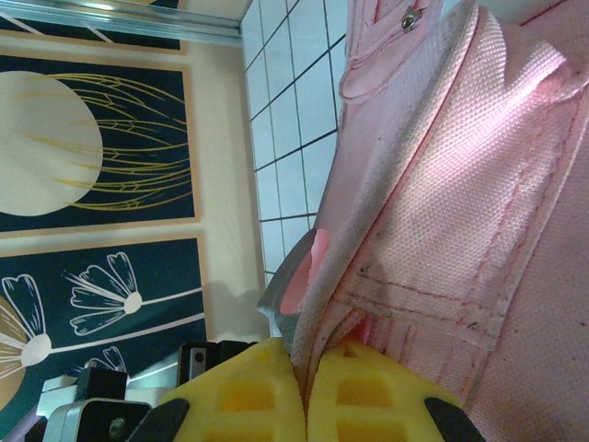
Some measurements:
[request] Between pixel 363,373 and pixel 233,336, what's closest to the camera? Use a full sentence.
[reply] Checking pixel 363,373 against pixel 233,336, the one with less depth is pixel 363,373.
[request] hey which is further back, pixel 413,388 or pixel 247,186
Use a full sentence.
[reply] Of pixel 413,388 and pixel 247,186, the more distant from the viewpoint is pixel 247,186.
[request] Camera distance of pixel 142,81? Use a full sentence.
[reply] As far as I can tell, pixel 142,81 is 72.4 cm from the camera.
